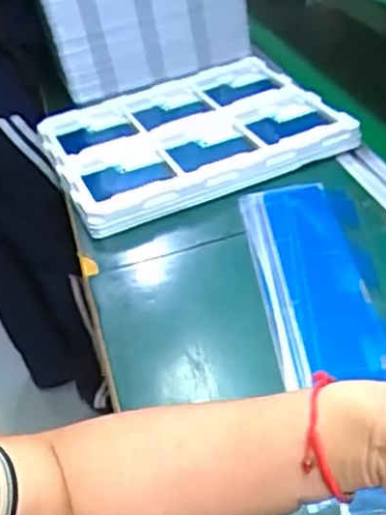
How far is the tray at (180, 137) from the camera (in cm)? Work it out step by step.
Edges: (80, 216), (358, 120)
Real size ≈ 35.7 cm
Size in the image = √((358 − 80)² + (216 − 120)²) = 294 px
Focal length ≈ 650 px
Distance = focal length × real size / size in the image = 650 × 35.7 / 294 = 78.9 cm
